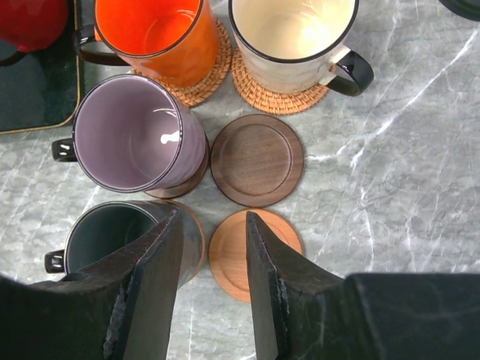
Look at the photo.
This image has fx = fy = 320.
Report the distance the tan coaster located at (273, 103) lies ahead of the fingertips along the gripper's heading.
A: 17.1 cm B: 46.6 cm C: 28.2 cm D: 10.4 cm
A
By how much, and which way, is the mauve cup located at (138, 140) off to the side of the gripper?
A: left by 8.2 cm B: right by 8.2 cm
A
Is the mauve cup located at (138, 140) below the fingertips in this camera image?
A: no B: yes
A
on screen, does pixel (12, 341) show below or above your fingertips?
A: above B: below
B
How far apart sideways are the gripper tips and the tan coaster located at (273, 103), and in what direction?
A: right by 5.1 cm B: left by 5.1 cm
A
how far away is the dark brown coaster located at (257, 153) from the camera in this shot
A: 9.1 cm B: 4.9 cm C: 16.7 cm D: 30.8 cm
D
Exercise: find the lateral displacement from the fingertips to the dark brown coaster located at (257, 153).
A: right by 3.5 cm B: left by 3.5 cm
A
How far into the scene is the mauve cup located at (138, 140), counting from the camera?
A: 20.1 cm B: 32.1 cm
B
